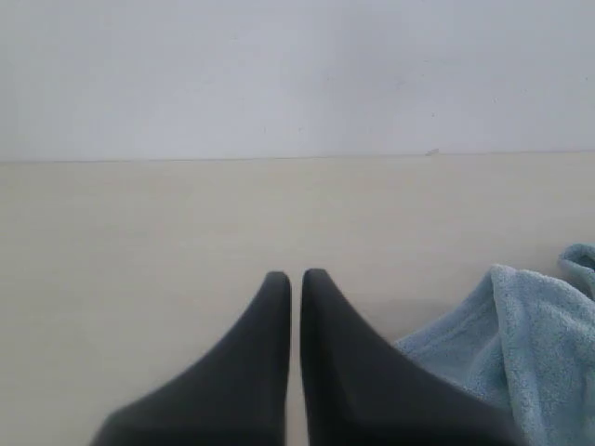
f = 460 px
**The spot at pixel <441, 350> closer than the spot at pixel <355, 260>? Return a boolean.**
True

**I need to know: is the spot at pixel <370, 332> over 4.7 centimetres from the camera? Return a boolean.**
True

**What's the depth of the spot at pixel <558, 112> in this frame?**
About 74.0 centimetres.

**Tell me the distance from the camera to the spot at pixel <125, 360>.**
About 35.5 centimetres.

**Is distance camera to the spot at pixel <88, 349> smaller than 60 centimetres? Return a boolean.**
True

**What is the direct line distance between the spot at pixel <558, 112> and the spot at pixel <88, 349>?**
About 74.1 centimetres.

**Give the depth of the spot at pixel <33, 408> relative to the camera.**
About 31.6 centimetres.

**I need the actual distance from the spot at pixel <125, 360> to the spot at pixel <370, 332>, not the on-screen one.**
About 32.3 centimetres.

